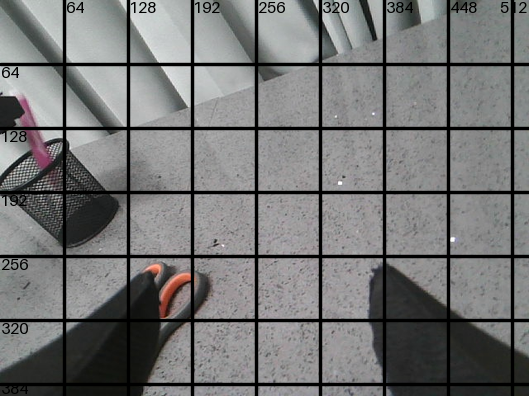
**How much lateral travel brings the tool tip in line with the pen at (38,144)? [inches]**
Should be 9.9 inches to the left.

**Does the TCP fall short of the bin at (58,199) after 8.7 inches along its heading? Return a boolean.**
true

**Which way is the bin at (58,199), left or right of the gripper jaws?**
For the bin at (58,199), it's left.

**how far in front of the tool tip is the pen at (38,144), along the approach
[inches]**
About 13.7 inches.

